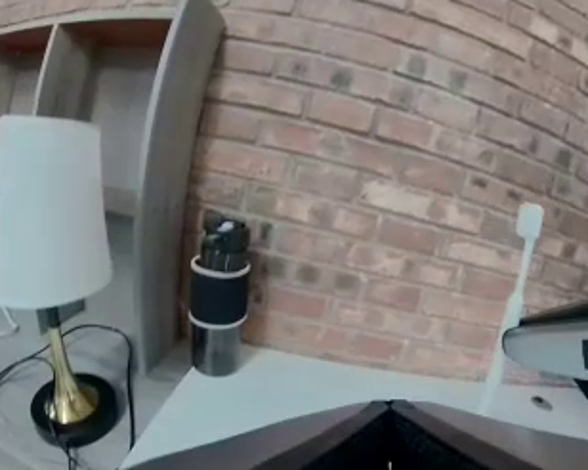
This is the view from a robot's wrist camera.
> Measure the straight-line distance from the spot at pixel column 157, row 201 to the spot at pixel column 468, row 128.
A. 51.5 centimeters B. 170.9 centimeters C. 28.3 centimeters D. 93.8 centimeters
A. 51.5 centimeters
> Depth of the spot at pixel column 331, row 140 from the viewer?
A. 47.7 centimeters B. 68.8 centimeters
A. 47.7 centimeters
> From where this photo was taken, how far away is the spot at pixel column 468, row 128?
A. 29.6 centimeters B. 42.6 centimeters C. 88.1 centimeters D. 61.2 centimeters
B. 42.6 centimeters
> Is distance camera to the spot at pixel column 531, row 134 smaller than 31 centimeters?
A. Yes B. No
B. No
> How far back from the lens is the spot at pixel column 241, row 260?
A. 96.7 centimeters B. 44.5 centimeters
B. 44.5 centimeters
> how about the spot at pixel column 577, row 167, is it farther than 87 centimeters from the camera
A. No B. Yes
A. No
